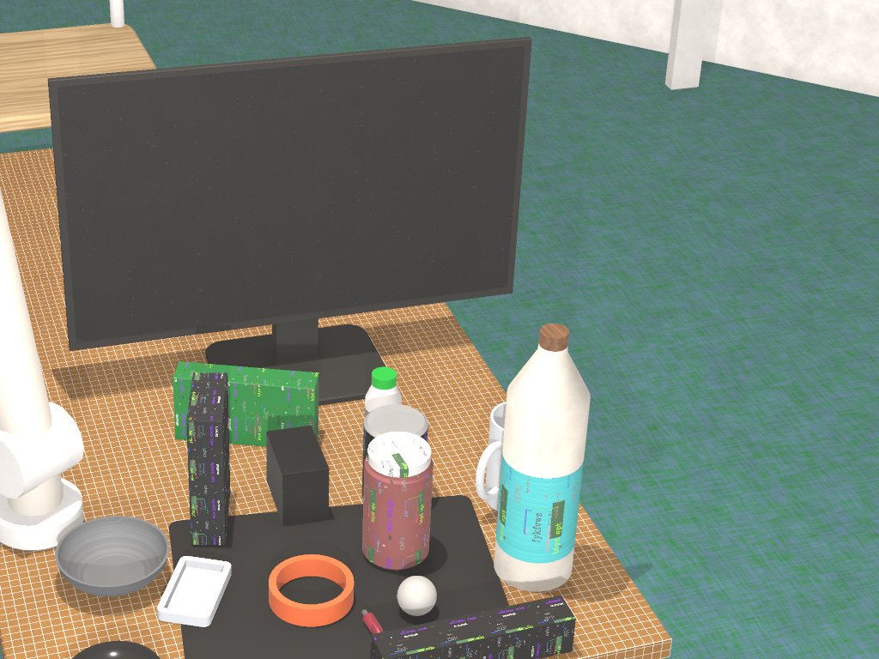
Relative to the camera, the monitor at <288, 198> is deeper than the plug at <372, 622> by 29 cm.
From the viewpoint of this photo, the box at <253, 400> is 211 cm away.
In camera coordinates, the point at <436, 482> has a depth of 210 cm.
Between the point at <737, 450> and the point at <494, 246>, the lens is nearest to the point at <494, 246>.
Along the camera's viewing axis, the point at <421, 510> is 192 cm out.
The camera sees the point at <175, 429> at a depth of 215 cm.
